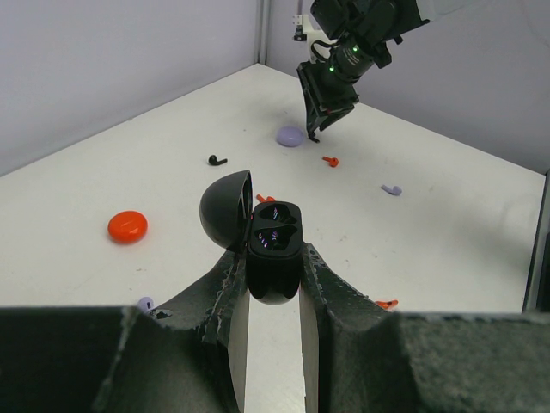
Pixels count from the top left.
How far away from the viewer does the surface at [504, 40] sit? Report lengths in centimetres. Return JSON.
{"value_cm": 60.5}
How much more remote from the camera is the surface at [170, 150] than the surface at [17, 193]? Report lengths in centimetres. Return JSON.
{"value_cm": 10.5}
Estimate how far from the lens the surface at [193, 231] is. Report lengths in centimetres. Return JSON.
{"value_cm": 46.3}
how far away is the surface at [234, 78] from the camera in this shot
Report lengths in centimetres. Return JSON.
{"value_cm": 81.2}
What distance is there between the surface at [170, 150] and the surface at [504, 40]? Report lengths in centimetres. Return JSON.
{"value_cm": 63.2}
